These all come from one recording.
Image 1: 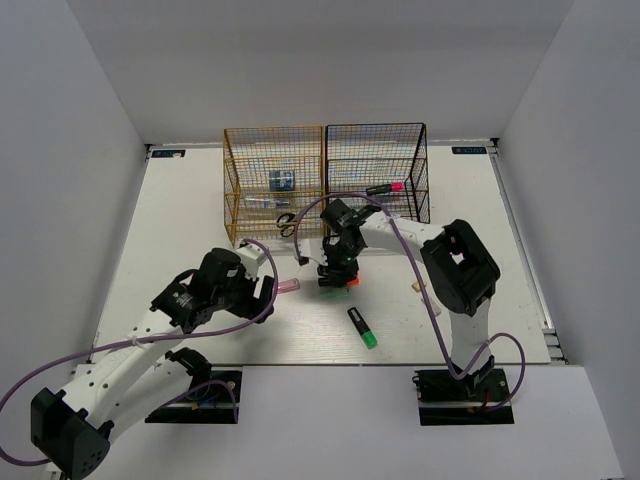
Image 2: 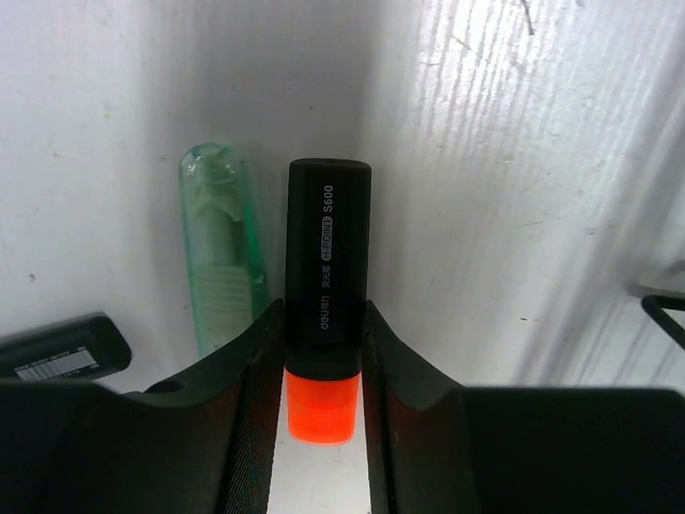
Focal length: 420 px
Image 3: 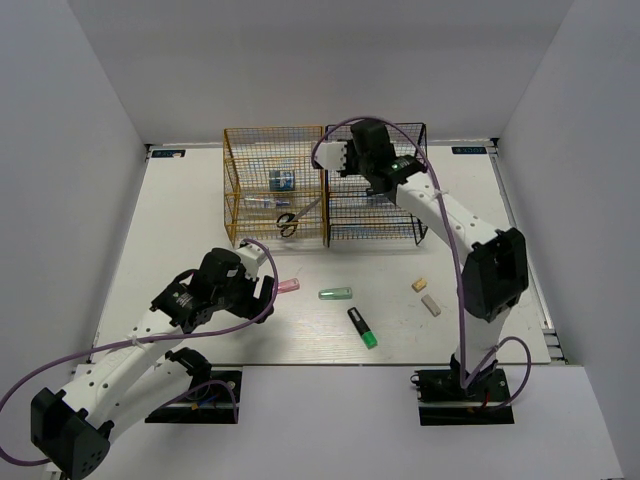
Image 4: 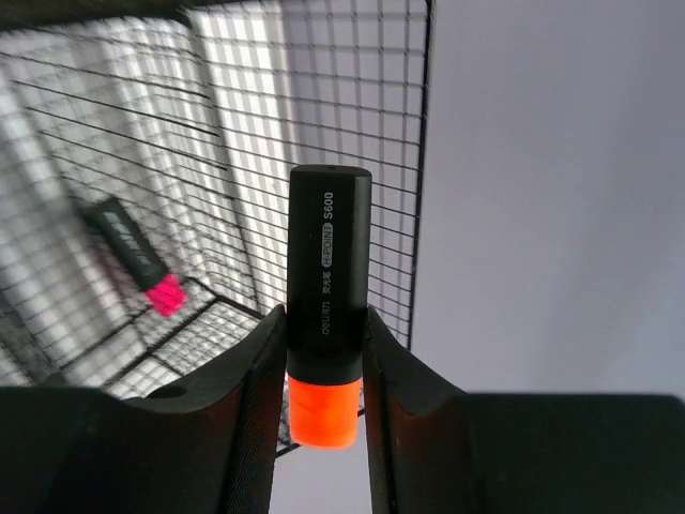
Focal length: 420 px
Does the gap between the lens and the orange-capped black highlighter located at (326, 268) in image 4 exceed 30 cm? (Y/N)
N.
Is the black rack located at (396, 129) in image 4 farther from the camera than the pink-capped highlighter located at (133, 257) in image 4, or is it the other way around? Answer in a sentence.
I'd go with the black rack.
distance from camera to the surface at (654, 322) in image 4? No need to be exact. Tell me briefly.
Looks like 36 cm.
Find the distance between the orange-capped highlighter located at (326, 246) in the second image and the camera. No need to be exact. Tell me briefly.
13 cm from the camera.
